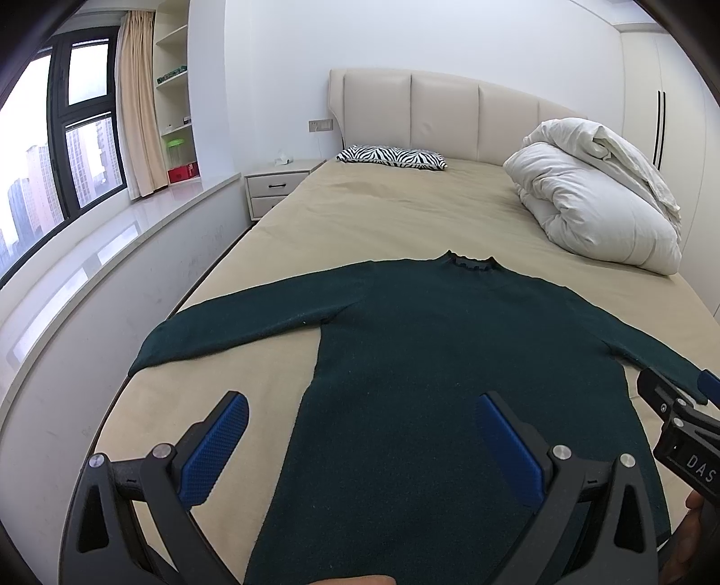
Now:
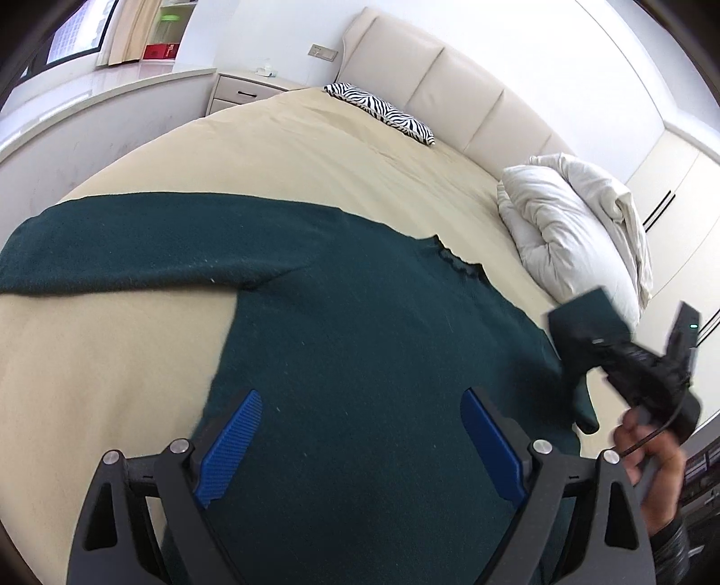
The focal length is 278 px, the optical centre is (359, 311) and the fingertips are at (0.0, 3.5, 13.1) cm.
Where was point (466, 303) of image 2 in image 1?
[483, 291]
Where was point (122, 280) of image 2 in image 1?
[253, 335]
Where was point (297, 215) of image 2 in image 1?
[344, 275]
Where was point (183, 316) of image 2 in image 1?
[291, 348]
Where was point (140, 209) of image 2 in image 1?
[246, 299]
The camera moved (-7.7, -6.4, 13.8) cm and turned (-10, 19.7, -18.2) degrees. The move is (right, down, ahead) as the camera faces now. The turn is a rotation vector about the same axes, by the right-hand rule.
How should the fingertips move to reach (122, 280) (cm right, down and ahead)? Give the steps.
Same point in image 1: (253, 335)
Lens distortion: too large to triangulate
Depth by eye ≈ 14.9 cm
Right of the camera ≈ -17.5 cm
Down from the camera ≈ -2.3 cm
From the fingertips = (right, down, depth) − fingertips = (-17.5, -2.3, 14.9) − (0.0, 3.5, 13.1) = (-17.5, -5.8, 1.8) cm
Between the fingers? no
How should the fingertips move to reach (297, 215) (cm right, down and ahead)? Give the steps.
Same point in image 1: (344, 275)
Lens distortion: too large to triangulate
Depth by eye ≈ 28.6 cm
Right of the camera ≈ -6.8 cm
Down from the camera ≈ -10.5 cm
From the fingertips = (right, down, depth) − fingertips = (-6.8, -10.5, 28.6) − (0.0, 3.5, 13.1) = (-6.8, -14.0, 15.5) cm
Between the fingers? no
